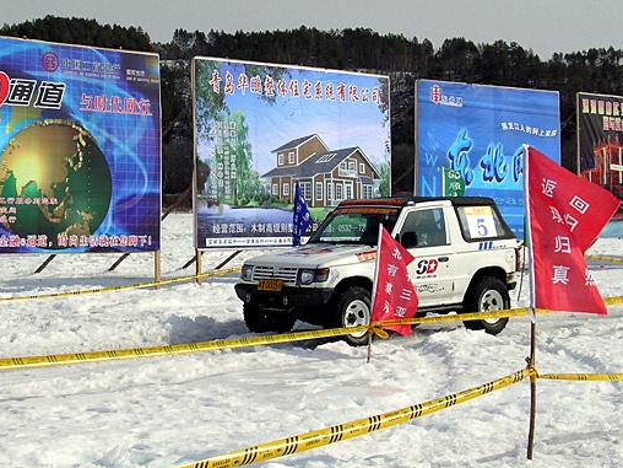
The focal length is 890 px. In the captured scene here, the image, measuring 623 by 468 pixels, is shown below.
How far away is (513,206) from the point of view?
25.3 metres

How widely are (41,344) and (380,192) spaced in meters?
12.2

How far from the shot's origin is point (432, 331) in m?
13.5

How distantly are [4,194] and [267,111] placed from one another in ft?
21.4

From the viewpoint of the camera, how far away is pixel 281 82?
2099 centimetres

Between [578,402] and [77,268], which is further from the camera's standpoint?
[77,268]

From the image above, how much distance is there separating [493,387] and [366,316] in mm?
4840

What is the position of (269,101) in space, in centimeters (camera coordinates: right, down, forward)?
(-99, -310, 2073)

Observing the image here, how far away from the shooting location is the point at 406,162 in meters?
44.2

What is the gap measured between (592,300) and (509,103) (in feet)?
63.3

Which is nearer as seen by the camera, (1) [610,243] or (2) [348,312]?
(2) [348,312]

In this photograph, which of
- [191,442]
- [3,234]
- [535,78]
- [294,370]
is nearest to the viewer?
[191,442]

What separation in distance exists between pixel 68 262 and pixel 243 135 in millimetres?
7566

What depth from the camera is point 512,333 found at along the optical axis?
1343 centimetres

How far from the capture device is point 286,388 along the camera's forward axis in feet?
30.9

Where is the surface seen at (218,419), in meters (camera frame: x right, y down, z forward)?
(-0.82, 1.64, 7.92)

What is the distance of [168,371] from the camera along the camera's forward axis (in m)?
10.0

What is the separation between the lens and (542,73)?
71103 mm

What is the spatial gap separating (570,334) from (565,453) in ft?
21.6

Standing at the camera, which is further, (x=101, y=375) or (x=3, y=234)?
(x=3, y=234)

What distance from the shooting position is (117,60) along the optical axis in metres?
18.3

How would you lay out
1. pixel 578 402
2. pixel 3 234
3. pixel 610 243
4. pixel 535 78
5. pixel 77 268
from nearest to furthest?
pixel 578 402, pixel 3 234, pixel 77 268, pixel 610 243, pixel 535 78

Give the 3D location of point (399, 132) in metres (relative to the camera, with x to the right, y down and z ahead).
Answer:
(4.38, -5.10, 44.60)
